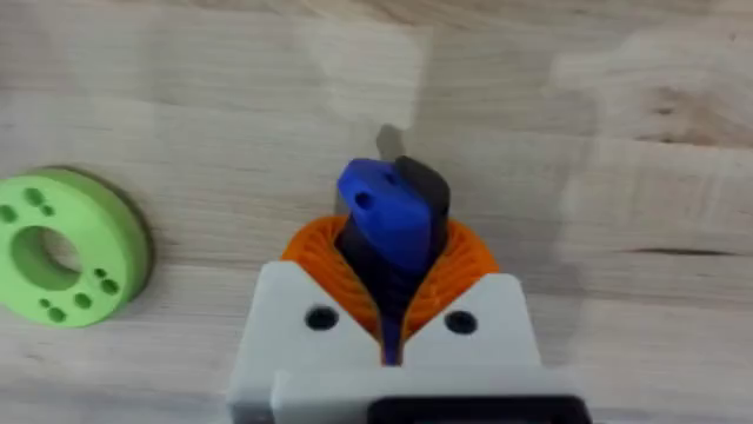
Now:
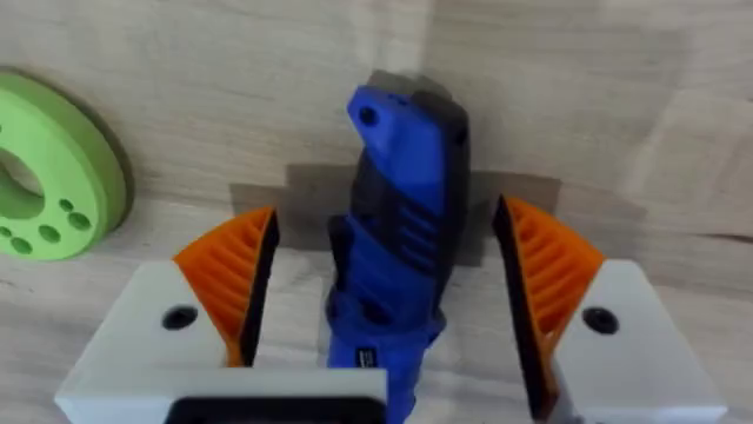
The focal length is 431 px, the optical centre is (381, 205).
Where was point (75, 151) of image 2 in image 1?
[112, 226]
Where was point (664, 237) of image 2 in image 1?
[600, 255]
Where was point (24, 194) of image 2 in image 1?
[60, 270]
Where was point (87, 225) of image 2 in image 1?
[116, 290]
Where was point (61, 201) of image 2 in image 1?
[96, 270]
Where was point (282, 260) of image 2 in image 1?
hidden
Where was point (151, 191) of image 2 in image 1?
[169, 257]
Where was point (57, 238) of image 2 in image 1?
[88, 304]
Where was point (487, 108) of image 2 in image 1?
[438, 164]
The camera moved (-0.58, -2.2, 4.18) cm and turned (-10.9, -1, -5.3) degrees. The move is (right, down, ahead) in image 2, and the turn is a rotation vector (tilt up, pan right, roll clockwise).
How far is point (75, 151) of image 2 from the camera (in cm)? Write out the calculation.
In image 1: (112, 226)
Lens distortion: small
With the camera's turn undone = (112, 226) rotated by (10.9, 1, 5.3) degrees = (122, 119)
Shift in x = 122 - 75 = 47 px
Pixels from centre = 122 - 381 = -259 px
Depth = (focal length * move right - pixels from centre * move ahead) / shift = (431 * (-0.58) - (-259) * 4.18) / 47 = (-249.98 - (-1082.62)) / 47 = 832.64 / 47 = 17.7 cm
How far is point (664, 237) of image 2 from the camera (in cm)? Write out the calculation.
In image 1: (600, 255)
Lens distortion: small
With the camera's turn undone = (600, 255) rotated by (10.9, 1, 5.3) degrees = (606, 193)
Shift in x = 606 - 664 = -58 px
Pixels from centre = 606 - 381 = 225 px
Depth = (focal length * move right - pixels from centre * move ahead) / shift = (431 * (-0.58) - 225 * 4.18) / (-58) = (-249.98 - 940.5) / (-58) = -1190.48 / (-58) = 20.5 cm
